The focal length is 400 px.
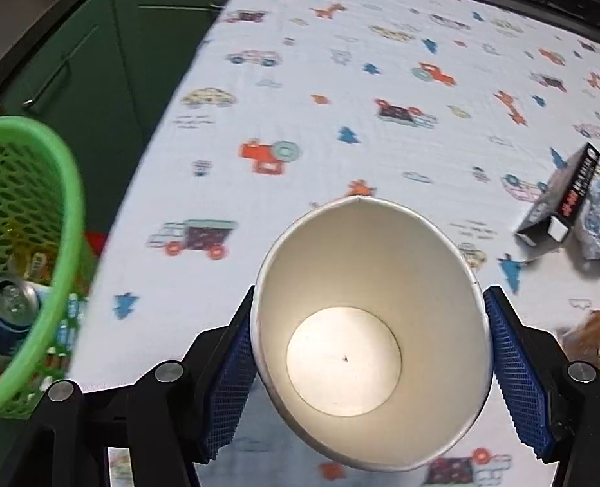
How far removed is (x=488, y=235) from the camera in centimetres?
27.0

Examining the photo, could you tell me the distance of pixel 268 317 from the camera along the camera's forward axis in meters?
0.113

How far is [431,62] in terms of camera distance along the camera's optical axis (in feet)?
1.236

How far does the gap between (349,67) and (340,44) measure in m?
0.043

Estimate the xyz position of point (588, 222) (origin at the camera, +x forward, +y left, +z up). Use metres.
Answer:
(0.247, -0.219, 0.010)

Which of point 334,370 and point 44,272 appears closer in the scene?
point 334,370

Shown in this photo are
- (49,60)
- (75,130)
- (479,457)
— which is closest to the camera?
(479,457)

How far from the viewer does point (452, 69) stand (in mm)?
372

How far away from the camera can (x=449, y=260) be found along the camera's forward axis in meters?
0.112

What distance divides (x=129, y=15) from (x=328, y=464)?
2.600 ft

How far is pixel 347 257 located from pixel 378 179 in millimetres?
175

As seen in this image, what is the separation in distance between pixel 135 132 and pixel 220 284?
2.548 feet

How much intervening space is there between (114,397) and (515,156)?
350 millimetres

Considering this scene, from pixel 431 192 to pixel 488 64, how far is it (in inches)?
8.93

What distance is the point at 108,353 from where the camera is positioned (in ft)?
0.706

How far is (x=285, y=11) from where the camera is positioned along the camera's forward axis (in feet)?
1.344

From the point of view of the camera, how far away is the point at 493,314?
10.1cm

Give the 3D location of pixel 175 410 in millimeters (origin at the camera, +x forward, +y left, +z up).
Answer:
(77, 28, -36)

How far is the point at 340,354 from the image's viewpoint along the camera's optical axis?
0.146 metres

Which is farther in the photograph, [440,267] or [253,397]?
[253,397]

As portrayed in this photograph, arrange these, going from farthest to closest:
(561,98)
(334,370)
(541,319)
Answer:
1. (561,98)
2. (541,319)
3. (334,370)

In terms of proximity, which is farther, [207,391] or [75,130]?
[75,130]

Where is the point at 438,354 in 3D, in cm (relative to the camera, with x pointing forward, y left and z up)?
(12.1, -4.4, -3.7)
